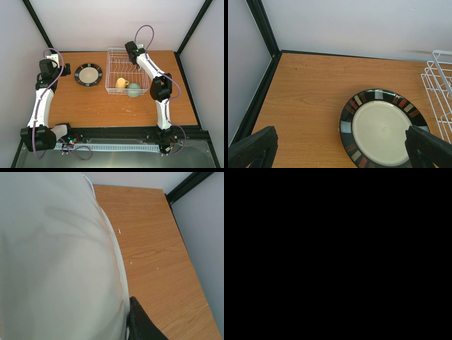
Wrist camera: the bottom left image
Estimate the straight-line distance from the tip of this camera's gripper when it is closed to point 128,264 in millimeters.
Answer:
222

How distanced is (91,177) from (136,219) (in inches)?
5.83

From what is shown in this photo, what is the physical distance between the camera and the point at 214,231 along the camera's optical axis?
0.40m

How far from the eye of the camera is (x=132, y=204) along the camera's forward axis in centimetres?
37.3

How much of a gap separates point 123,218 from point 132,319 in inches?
12.16

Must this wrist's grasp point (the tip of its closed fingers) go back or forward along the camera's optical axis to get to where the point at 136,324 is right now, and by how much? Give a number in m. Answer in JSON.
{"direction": "back", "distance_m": 0.036}

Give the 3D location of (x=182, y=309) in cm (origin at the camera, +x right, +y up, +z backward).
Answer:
(17.8, -13.6, -34.1)

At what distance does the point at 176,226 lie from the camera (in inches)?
16.60

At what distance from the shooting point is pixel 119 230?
0.33 m

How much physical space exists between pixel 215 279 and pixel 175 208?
275 millimetres

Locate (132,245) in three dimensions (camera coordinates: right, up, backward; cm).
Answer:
(4.9, 2.4, -33.3)

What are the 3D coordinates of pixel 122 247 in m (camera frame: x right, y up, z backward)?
(0.024, 0.019, -0.320)

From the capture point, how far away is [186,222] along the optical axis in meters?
0.48

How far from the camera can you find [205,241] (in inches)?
16.95

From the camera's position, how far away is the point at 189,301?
0.36 meters

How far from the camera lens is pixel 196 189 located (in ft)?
1.40

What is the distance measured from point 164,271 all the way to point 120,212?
0.615 feet

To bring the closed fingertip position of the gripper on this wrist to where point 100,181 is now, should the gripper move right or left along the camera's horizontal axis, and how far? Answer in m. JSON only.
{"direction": "left", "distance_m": 0.031}

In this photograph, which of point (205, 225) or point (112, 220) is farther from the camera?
point (205, 225)

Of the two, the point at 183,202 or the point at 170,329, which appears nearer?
the point at 170,329

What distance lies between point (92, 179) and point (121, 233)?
0.15 meters

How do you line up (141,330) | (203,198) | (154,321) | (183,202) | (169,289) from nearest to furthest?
(141,330)
(154,321)
(169,289)
(203,198)
(183,202)

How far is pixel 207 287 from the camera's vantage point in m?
0.45

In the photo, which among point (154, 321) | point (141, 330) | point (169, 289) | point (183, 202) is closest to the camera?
point (141, 330)

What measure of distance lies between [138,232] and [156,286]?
0.14m

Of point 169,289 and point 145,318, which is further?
point 169,289

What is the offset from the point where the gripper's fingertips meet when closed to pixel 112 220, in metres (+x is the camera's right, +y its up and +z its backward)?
(0.000, 0.117, -0.235)
